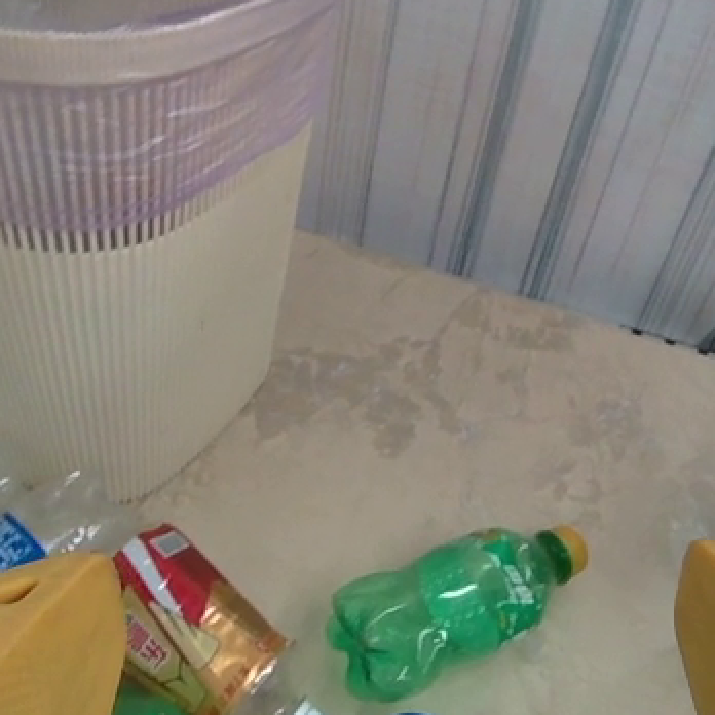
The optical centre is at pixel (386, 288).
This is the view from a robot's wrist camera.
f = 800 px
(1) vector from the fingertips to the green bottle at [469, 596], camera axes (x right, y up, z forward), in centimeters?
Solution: (4.2, -12.3, 31.4)
